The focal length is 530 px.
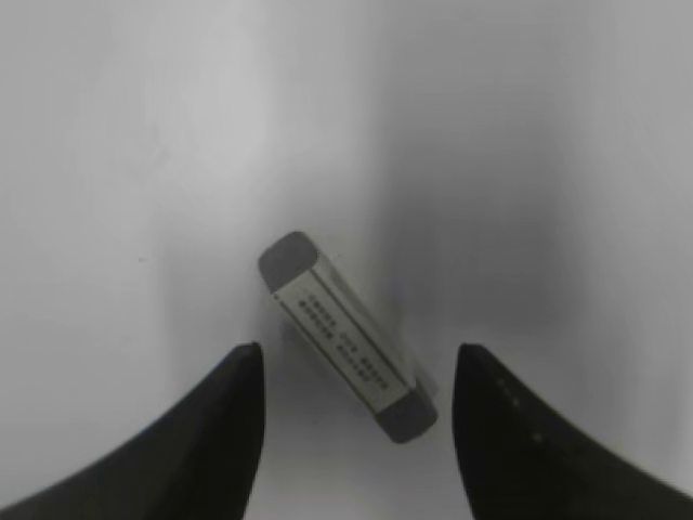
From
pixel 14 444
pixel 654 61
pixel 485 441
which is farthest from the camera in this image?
pixel 14 444

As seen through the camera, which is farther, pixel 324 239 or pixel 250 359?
pixel 324 239

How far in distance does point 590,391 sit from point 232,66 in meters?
0.135

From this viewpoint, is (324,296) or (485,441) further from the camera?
(324,296)

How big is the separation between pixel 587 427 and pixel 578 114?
3.64 inches

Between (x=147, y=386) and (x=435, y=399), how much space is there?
8.5 cm

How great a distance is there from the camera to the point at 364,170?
0.140 meters

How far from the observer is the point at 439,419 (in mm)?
160

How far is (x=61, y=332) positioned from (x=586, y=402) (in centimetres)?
15.3

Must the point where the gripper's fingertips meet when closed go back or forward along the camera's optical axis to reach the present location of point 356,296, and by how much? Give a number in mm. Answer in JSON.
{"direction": "forward", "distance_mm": 29}

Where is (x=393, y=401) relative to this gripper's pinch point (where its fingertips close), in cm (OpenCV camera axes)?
(1.0, 1.2, 2.6)

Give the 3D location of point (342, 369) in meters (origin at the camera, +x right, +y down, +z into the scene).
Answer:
(-0.001, 0.035, 0.145)

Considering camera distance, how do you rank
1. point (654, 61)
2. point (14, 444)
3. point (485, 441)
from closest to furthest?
1. point (485, 441)
2. point (654, 61)
3. point (14, 444)

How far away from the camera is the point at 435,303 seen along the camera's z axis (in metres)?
0.150

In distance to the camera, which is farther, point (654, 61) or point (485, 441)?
point (654, 61)

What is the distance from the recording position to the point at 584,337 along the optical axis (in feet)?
0.502

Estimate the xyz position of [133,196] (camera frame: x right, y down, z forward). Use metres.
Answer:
(-0.056, -0.012, 0.142)

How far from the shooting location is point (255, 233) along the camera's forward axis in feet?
0.474

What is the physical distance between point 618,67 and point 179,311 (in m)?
0.132

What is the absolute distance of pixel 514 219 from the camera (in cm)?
14.4

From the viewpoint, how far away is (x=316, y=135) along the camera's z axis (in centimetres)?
13.8

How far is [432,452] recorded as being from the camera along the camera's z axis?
16.3 centimetres

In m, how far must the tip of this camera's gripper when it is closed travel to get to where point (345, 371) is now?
0.025

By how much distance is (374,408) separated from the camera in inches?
5.78

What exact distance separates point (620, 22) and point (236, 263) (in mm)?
115

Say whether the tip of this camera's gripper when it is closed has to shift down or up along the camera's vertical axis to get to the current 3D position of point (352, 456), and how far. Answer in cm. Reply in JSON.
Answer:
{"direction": "down", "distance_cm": 3.4}

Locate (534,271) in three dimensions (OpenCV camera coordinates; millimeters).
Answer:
(52, 8, 148)
